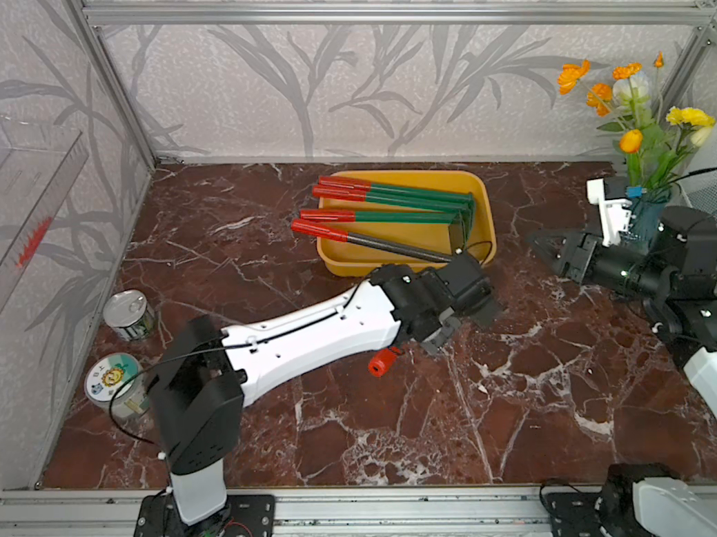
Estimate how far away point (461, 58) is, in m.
1.070
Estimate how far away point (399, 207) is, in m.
1.084
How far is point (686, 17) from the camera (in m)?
0.960
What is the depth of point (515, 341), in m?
0.943
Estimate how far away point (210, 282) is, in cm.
102.5
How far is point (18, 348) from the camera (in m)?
0.822
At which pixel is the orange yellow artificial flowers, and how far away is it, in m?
(655, 143), 0.890 m
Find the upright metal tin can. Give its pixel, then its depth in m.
(128, 311), 0.915 m
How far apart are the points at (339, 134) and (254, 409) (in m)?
0.643
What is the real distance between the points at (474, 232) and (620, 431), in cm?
43.7
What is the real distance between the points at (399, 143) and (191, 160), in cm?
51.6
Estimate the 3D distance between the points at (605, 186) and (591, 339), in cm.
40.6
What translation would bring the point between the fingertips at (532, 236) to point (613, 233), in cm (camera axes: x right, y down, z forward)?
8.3, -0.9, -7.1
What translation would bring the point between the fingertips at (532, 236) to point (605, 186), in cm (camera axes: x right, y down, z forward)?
7.4, -7.0, -6.9
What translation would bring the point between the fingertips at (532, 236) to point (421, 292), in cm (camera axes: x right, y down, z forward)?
-17.6, 5.2, -16.6
